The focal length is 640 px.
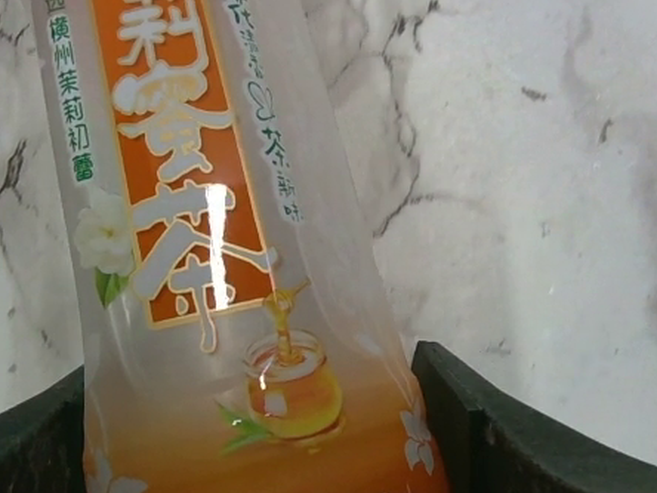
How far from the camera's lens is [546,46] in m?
0.168

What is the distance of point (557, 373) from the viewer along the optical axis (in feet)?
0.490

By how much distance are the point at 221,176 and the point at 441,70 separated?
0.293 feet

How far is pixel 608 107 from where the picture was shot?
162 mm

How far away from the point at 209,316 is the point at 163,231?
0.050 ft

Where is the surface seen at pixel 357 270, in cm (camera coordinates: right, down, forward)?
(0.5, 0.4, 10.7)

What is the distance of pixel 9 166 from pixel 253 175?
109 millimetres

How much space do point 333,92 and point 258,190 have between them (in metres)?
0.078

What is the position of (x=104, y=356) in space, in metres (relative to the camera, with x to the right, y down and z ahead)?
(-0.034, 0.017, 0.095)

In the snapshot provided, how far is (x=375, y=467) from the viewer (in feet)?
0.301

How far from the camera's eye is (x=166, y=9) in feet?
0.357

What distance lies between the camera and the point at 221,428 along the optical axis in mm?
89

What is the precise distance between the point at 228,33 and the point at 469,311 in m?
0.086

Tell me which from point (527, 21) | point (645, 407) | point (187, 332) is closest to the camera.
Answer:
point (187, 332)

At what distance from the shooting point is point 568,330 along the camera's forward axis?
5.95 inches

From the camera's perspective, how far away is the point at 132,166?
0.101 metres

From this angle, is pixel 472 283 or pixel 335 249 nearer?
pixel 335 249

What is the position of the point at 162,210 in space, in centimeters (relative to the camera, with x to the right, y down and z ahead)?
(-2.6, -0.5, 9.9)

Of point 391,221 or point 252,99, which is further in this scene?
point 391,221

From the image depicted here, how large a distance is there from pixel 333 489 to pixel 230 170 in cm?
5.0

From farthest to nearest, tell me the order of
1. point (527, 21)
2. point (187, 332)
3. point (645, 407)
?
1. point (527, 21)
2. point (645, 407)
3. point (187, 332)

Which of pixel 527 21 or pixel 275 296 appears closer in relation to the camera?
pixel 275 296

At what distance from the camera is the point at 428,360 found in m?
0.131
